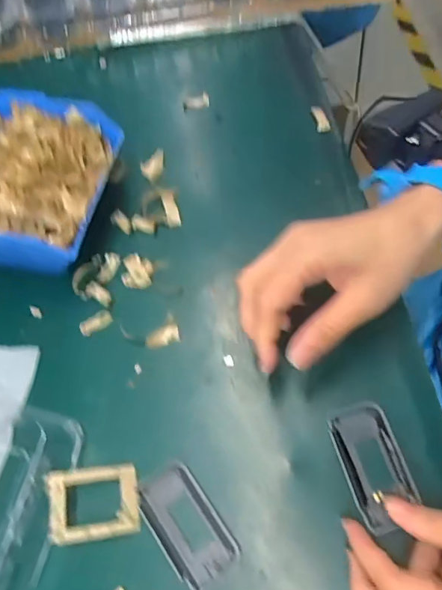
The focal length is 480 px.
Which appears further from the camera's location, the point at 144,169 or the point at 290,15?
the point at 290,15

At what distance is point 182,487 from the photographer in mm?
305

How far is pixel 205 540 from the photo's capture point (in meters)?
0.291

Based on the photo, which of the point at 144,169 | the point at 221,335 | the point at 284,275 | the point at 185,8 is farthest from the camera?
the point at 185,8

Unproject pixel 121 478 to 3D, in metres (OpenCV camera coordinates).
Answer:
(-0.064, 0.120, 0.314)

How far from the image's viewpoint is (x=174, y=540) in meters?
0.292

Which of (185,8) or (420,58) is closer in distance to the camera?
(185,8)

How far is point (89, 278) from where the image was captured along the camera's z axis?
0.385 meters

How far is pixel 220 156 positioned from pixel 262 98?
0.232 feet

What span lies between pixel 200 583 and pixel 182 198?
0.286 m

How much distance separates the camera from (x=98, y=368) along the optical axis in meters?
0.354

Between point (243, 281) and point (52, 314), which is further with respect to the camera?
point (52, 314)

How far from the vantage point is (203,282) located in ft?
1.243

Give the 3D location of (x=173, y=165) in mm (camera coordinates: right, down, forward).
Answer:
(-40, -113, 430)

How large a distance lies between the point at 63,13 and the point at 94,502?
45.3 centimetres

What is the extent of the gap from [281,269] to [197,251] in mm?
127

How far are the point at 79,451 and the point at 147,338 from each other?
0.294ft

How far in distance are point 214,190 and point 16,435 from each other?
0.790 feet

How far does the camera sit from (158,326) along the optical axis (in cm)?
36.2

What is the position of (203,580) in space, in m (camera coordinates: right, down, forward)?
(-0.010, 0.172, 0.281)

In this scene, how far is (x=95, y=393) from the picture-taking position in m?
0.345

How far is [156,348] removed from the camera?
0.355 m

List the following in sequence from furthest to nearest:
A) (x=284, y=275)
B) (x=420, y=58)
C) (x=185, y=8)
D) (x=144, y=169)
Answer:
(x=420, y=58), (x=185, y=8), (x=144, y=169), (x=284, y=275)
